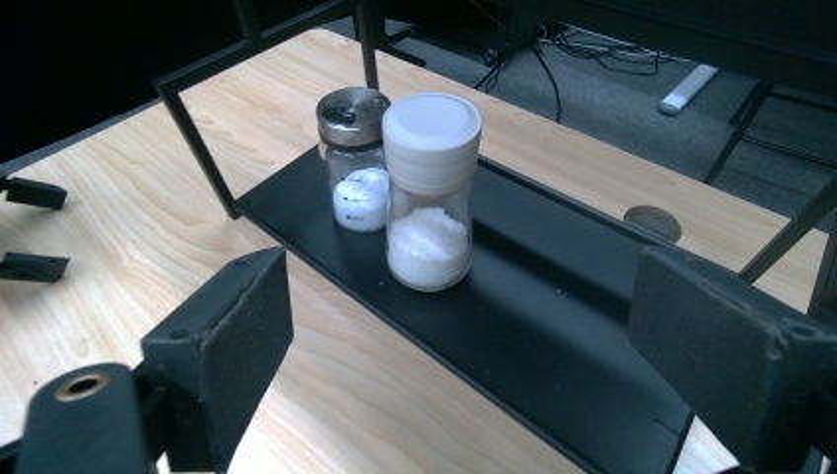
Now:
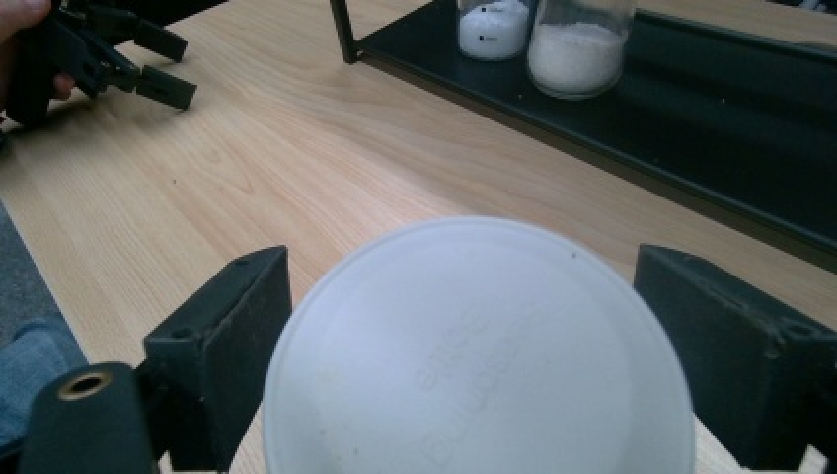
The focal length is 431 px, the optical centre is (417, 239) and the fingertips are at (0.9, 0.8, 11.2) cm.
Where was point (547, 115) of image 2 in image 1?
[402, 309]
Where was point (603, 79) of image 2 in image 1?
[452, 276]
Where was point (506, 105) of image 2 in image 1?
[364, 301]
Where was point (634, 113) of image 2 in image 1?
[480, 308]
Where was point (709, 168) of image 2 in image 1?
[532, 382]
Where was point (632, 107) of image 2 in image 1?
[480, 300]
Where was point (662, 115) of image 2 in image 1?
[504, 310]
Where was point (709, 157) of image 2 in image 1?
[535, 366]
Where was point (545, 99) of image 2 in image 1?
[403, 289]
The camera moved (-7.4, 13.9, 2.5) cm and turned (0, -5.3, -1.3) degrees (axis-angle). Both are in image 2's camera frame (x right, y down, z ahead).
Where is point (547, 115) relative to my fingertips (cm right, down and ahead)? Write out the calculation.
In image 1: (402, 309)
Lens distortion: small
Without the rotation = (402, 309) rotated by (0, 5.3, 1.3) degrees = (440, 309)
Shift in y = 309 − 115 = 194 px
Pixels from centre = 309 − 239 = 70 px
Depth = (focal length × move down − pixels from centre × move ahead) ÷ shift = (431 × 13.9 − 70 × 2.5) ÷ 194 = (5990.9 − 175) ÷ 194 = 5815.9 ÷ 194 = 30.0 cm
Right of the camera = (x − centre x) × depth ÷ focal length = (547 − 417) × 30.0 ÷ 431 = 9.0 cm
Down from the camera = (y − centre y) × depth ÷ focal length = (115 − 239) × 30.0 ÷ 431 = -8.6 cm
From the fingertips = (right, down, depth) − fingertips = (9.0, -8.6, 30.0) − (0.9, 0.8, 11.2) = (8.1, -9.4, 18.8) cm
If I closed now, would that point be between the fingertips? no
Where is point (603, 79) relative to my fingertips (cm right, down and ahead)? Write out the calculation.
In image 1: (452, 276)
Lens distortion: small
Without the rotation = (452, 276) rotated by (0, 5.3, 1.3) degrees = (492, 278)
Shift in y = 278 − 79 = 199 px
Pixels from centre = 278 − 239 = 39 px
Depth = (focal length × move down − pixels from centre × move ahead) ÷ shift = (431 × 13.9 − 39 × 2.5) ÷ 199 = (5990.9 − 97.5) ÷ 199 = 5893.4 ÷ 199 = 29.6 cm
Right of the camera = (x − centre x) × depth ÷ focal length = (603 − 417) × 29.6 ÷ 431 = 12.8 cm
Down from the camera = (y − centre y) × depth ÷ focal length = (79 − 239) × 29.6 ÷ 431 = -11.0 cm
From the fingertips = (right, down, depth) − fingertips = (12.8, -11.0, 29.6) − (0.9, 0.8, 11.2) = (11.9, -11.8, 18.4) cm
If I closed now, would that point be between the fingertips? no
